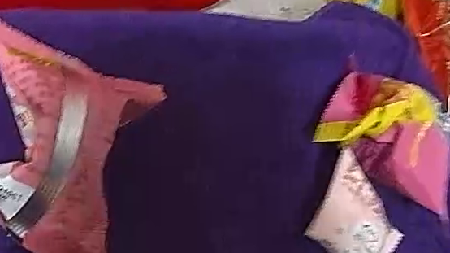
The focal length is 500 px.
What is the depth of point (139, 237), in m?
0.23
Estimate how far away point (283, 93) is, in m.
0.30
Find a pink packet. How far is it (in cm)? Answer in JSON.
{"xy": [46, 199], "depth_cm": 17.9}
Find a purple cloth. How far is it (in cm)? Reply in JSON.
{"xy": [218, 181], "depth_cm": 25.9}
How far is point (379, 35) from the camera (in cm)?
31.9
